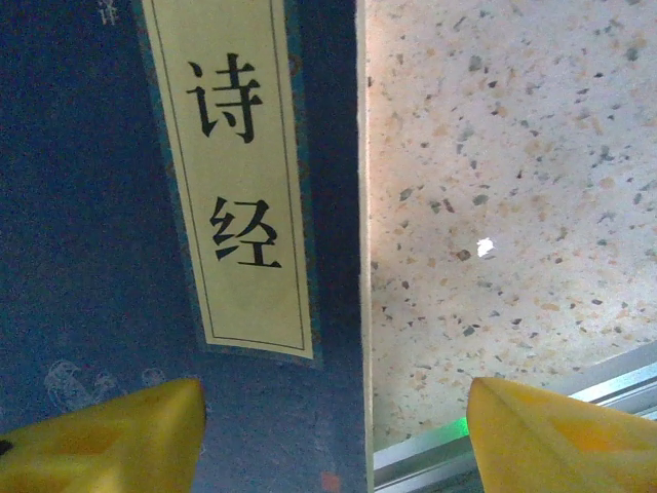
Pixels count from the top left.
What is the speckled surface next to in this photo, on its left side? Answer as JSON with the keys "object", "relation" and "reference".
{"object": "speckled surface", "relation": "to the right of", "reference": "dark blue book"}
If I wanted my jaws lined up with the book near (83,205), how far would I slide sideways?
Left 0.061 meters
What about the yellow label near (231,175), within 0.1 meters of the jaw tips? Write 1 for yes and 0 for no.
1
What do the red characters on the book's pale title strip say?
The characters on the title strip are black, not red, and they read 诗经.
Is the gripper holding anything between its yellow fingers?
No, the yellow fingers are apart and nothing appears to be gripped between them.
